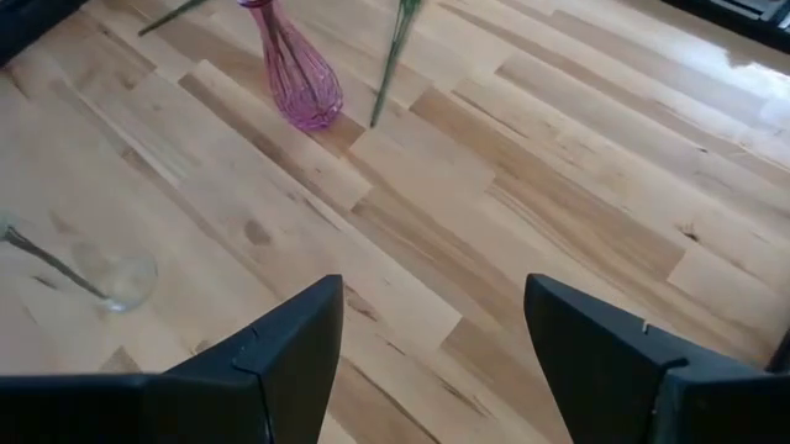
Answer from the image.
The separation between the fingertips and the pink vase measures 325 mm.
